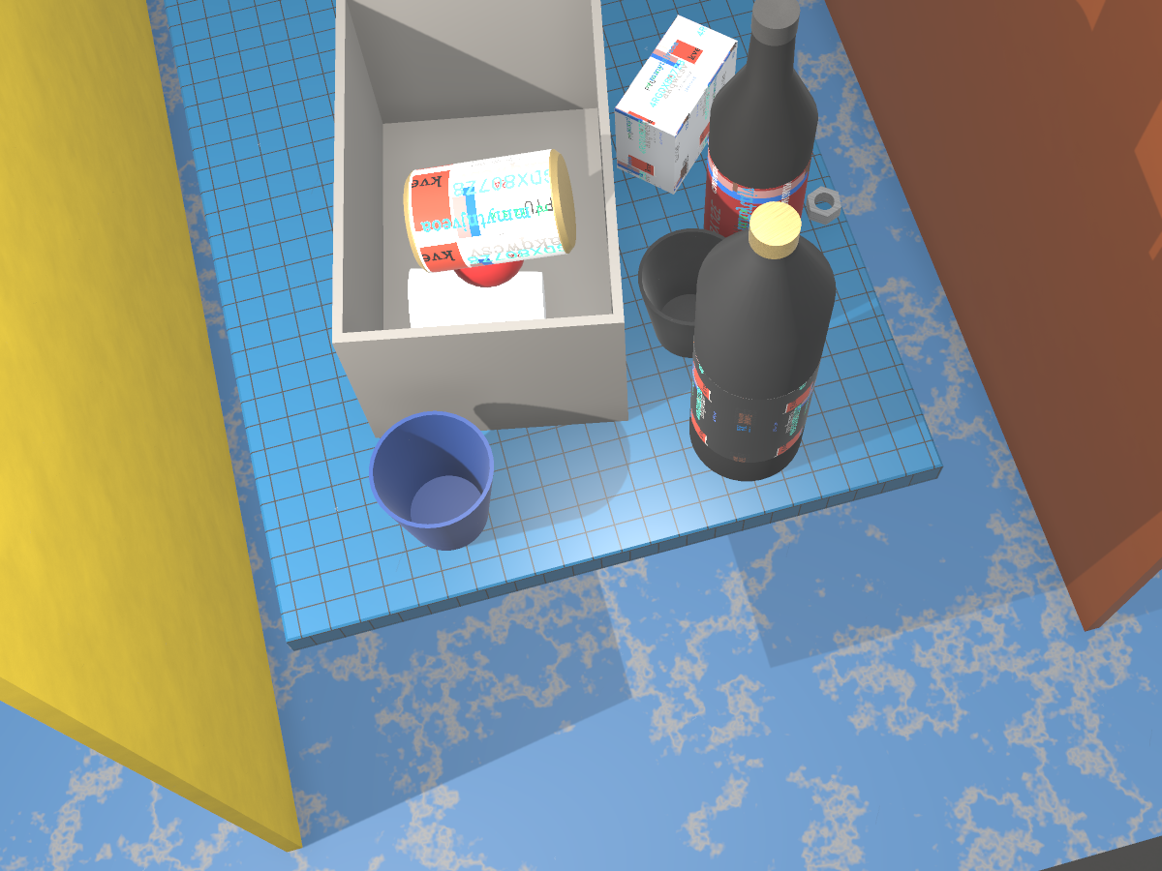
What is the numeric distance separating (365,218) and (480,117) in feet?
0.605

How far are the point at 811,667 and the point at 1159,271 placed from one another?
692 millimetres

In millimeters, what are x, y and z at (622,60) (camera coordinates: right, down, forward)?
(36, -329, 1290)

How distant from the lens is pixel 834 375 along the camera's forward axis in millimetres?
1165

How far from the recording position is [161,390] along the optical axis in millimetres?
1698

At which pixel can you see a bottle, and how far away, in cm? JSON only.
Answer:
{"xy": [757, 345], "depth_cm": 91.8}

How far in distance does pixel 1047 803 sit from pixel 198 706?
1.019 meters

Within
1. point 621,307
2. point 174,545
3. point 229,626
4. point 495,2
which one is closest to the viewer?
point 621,307

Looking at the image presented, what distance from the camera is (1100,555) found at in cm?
175.9

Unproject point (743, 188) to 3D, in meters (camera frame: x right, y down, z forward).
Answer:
(0.117, -0.179, 1.063)

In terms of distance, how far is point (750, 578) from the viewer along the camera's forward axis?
1.924 metres

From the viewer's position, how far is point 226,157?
1270mm

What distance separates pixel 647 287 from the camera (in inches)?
44.76

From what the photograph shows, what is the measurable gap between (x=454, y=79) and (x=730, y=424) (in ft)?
1.310

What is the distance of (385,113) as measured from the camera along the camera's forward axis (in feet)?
4.131

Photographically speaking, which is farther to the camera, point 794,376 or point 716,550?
point 716,550

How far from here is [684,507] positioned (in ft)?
3.701
